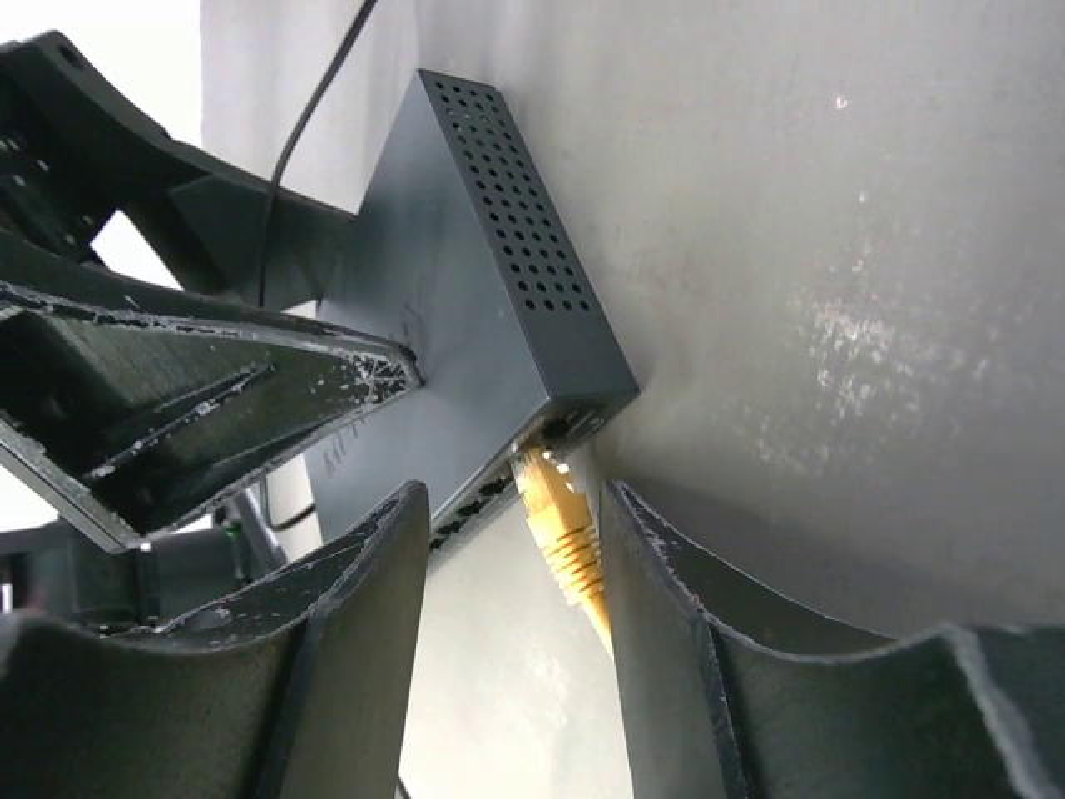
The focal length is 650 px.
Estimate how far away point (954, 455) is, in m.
0.092
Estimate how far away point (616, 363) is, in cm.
14.3
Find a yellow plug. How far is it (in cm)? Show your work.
Location: (559, 516)
Edge pixels: (538, 447), (589, 617)
Span in pixels = √((589 - 538)² + (617 - 447)²) = 177 px
Real span ≈ 4.0 cm
Distance from the camera = focal length × real span / span in pixels = 650 × 4.0 / 177 = 14.7 cm
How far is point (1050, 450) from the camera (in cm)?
8.3
